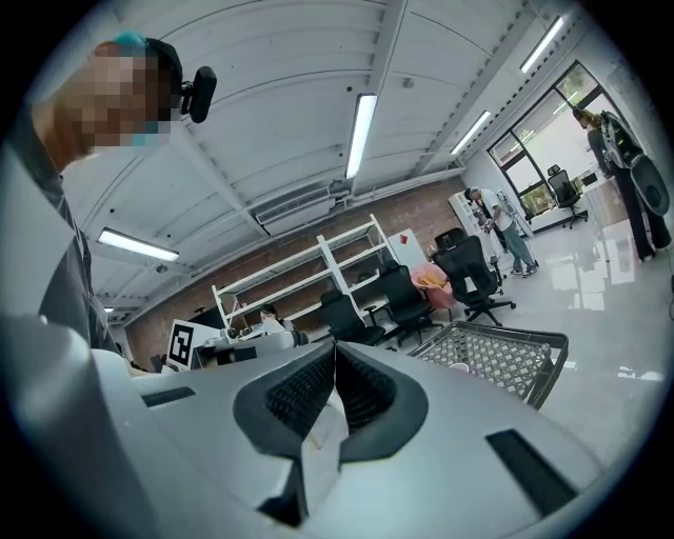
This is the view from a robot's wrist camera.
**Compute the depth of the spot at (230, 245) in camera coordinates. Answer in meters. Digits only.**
2.934

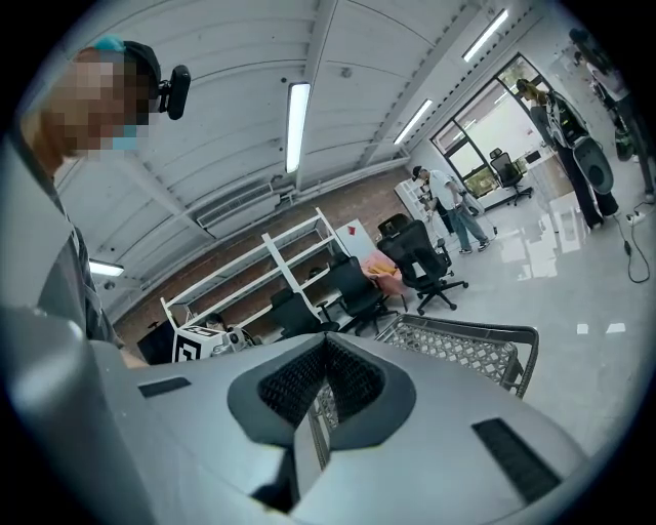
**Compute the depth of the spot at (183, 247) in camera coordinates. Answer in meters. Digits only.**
2.305

